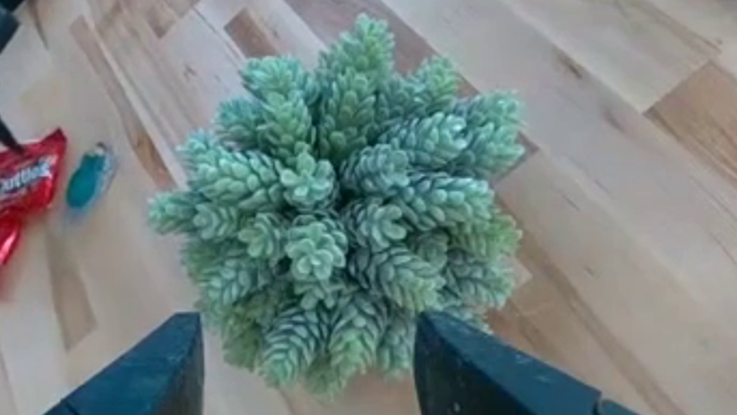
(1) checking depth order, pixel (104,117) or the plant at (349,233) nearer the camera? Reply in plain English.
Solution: Should be the plant at (349,233).
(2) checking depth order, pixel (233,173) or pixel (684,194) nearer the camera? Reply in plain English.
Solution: Should be pixel (233,173).
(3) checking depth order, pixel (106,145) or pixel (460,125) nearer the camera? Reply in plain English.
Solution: Should be pixel (460,125).
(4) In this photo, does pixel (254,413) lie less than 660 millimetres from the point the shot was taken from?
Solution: yes
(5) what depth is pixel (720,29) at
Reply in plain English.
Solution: Approximately 358 millimetres.
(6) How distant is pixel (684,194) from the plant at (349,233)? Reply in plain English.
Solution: 168 millimetres or so.
